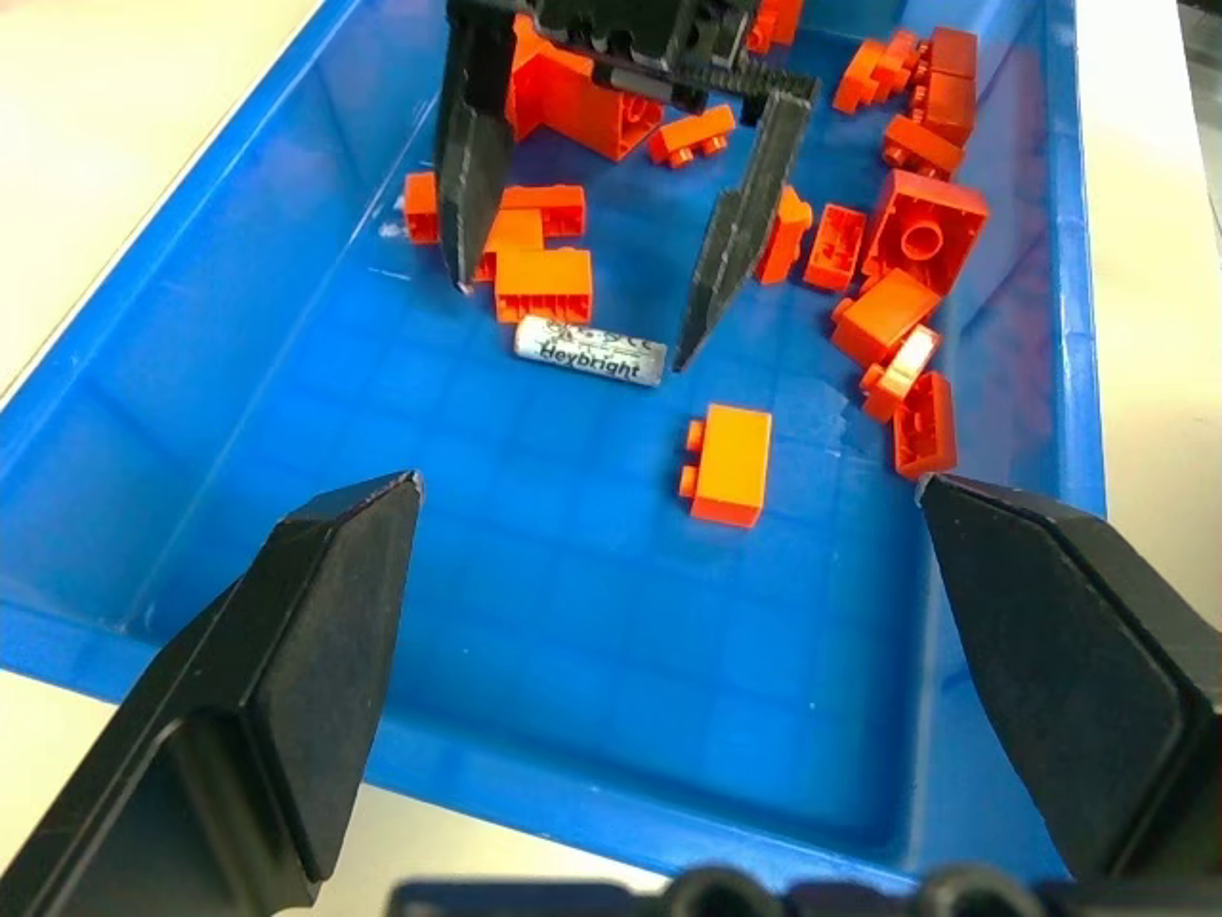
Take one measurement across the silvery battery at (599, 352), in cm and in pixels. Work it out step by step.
Real size ~ 4.6 cm
Edge pixels: (514, 333), (665, 367)
Size in pixels = sqrt((665 - 514)**2 + (367 - 333)**2) = 155 px
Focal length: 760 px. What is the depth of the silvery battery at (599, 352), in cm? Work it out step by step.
Depth = focal length * real size / size in pixels = 760 * 4.6 / 155 = 22.6 cm
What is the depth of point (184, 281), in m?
0.185
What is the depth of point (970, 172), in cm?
26.6
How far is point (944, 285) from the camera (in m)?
0.244
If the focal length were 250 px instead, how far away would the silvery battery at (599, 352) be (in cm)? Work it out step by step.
Depth = focal length * real size / size in pixels = 250 * 4.6 / 155 = 7.4 cm
